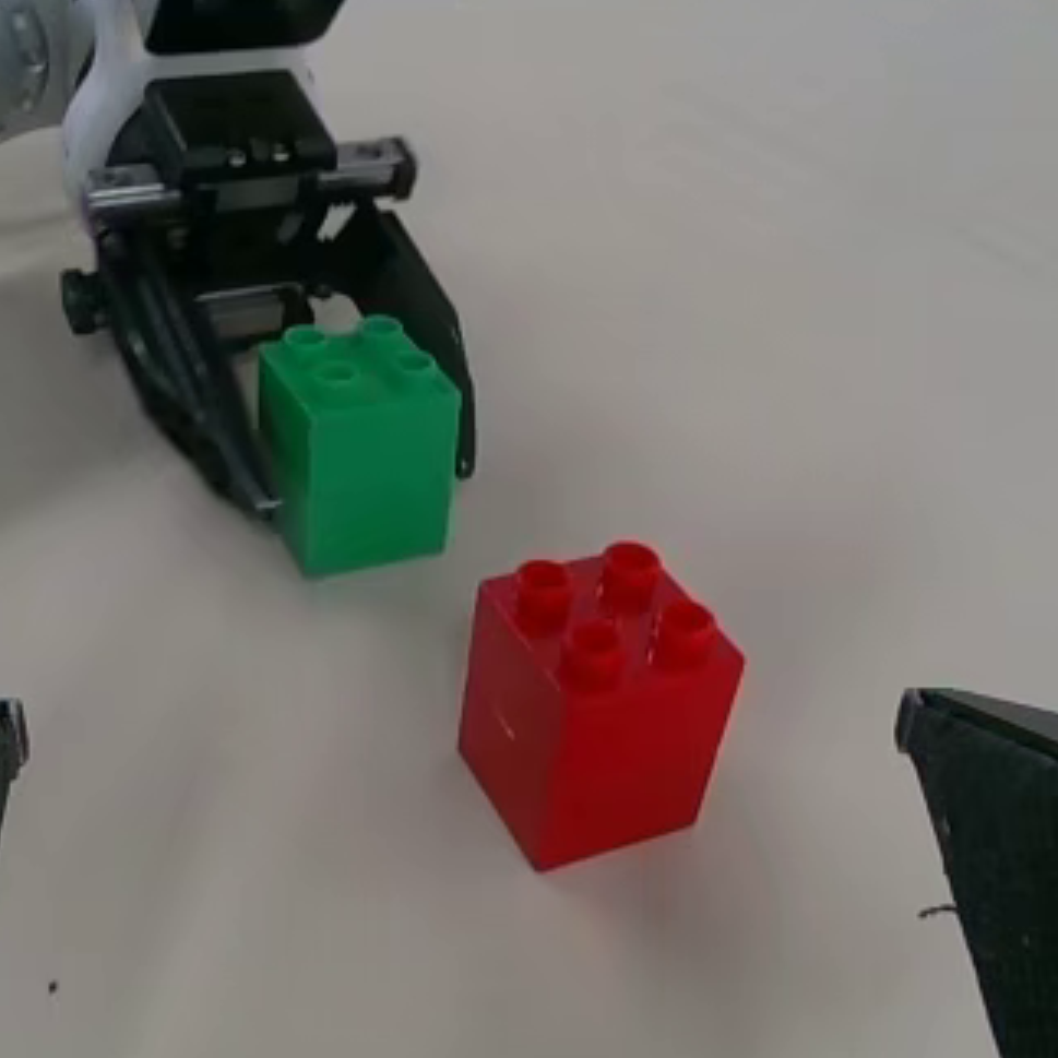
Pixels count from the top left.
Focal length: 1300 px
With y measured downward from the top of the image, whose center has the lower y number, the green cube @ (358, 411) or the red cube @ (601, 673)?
the green cube
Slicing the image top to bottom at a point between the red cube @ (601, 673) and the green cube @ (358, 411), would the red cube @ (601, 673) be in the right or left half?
right
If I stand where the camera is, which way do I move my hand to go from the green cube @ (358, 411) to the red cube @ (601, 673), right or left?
right
